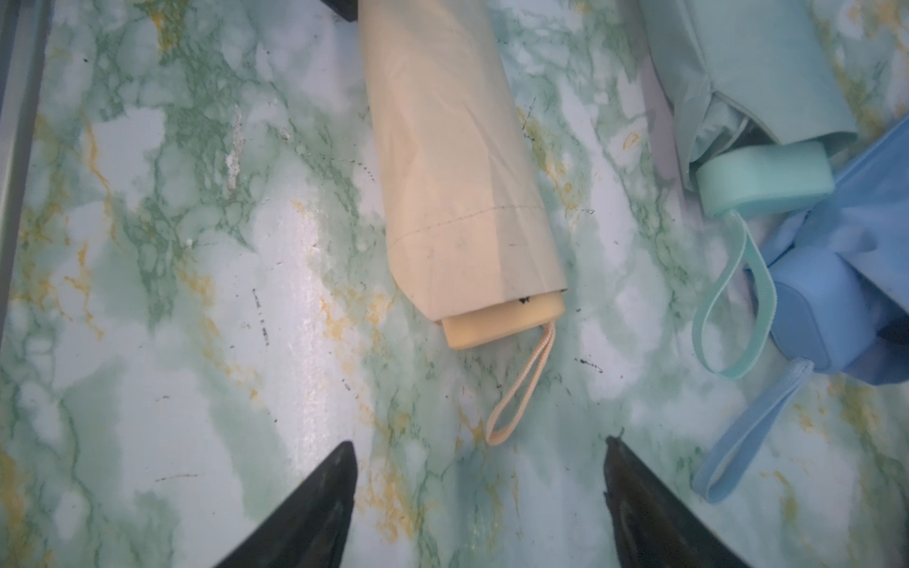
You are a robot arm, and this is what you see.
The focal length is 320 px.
After going 0.02 meters forward, am I still short of the beige umbrella handle at (502, 322)?
Options: No | Yes
Yes
which way to nudge the arm for the beige umbrella handle at (502, 322), left or right
Options: left | right
right
Using the camera on my hand, how far up or down is the beige umbrella handle at (502, 322) from where I point? Roughly is fine.
up: 0.02 meters
